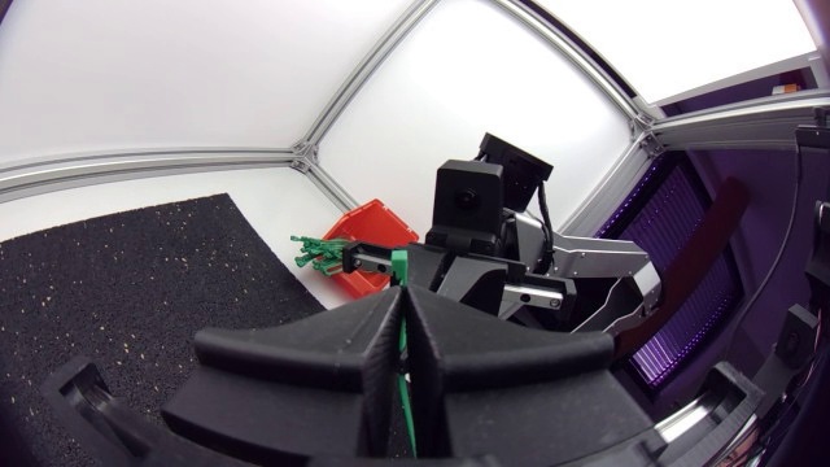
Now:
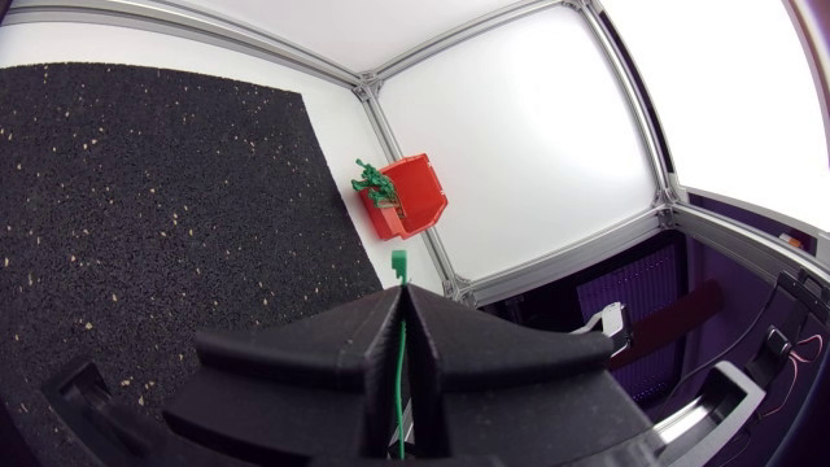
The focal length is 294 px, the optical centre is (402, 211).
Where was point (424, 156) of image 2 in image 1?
[376, 201]
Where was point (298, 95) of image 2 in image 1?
[225, 195]
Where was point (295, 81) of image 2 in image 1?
[220, 182]
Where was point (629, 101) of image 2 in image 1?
[560, 49]
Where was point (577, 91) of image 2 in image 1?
[502, 66]
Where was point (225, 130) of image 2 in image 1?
[154, 256]
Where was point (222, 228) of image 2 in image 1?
[170, 346]
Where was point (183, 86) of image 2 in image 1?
[108, 228]
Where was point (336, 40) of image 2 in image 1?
[248, 127]
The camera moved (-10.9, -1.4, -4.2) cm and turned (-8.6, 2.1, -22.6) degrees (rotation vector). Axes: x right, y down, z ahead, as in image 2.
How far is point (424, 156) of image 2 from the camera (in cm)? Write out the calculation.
Match in image 1: (376, 201)
Lens distortion: small
With the camera's turn undone = (376, 201) rotated by (8.6, -2.1, 22.6) degrees = (379, 146)
Disparity in x = 379 − 424 = -45 px
Pixels from centre = 379 − 402 = -23 px
Depth = (focal length × move right − pixels from centre × move ahead) / disparity = (294 × (-10.9) − (-23) × (-4.2)) / (-45) = (-3204.6 − 96.6) / (-45) = -3301.2 / (-45) = 73.4 cm
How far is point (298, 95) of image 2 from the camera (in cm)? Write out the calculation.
Match in image 1: (225, 195)
Lens distortion: too large to triangulate
Depth by eye ≈ 50.0 cm
